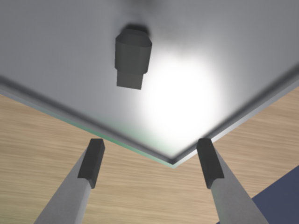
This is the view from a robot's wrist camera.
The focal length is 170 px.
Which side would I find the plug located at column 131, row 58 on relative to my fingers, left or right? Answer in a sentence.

From the hand's current position, the plug located at column 131, row 58 is to the left.

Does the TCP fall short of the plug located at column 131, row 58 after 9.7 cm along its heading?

No.

